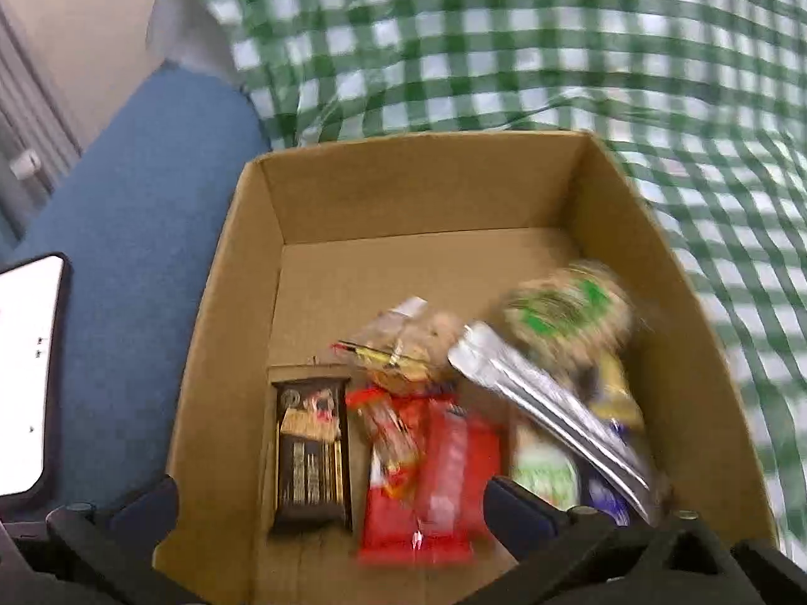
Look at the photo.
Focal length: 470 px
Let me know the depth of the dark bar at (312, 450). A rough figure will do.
29 centimetres
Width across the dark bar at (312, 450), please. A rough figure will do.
4 centimetres
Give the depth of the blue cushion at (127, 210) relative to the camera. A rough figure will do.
30 centimetres
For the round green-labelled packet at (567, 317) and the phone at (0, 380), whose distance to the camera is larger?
the round green-labelled packet
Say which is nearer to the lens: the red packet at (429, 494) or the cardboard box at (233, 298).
the red packet
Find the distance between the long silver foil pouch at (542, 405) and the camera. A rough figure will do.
25 centimetres
